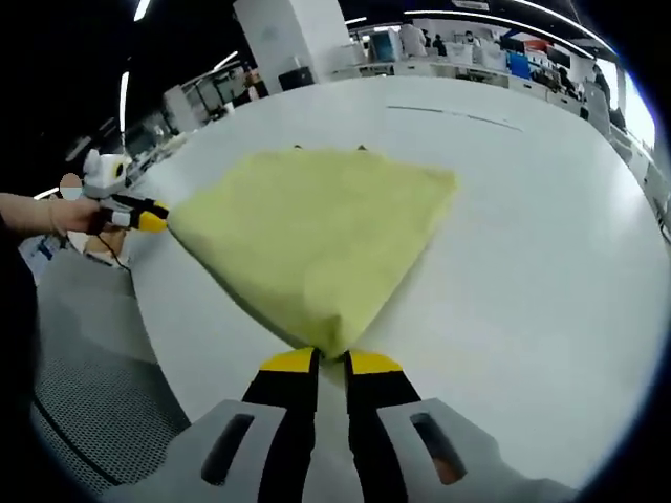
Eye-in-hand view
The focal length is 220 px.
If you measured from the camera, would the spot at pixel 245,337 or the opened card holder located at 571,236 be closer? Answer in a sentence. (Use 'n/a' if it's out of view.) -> n/a
Give the pixel coordinates of any garment. (Use 'n/a' if it's out of view.) -> 315,236
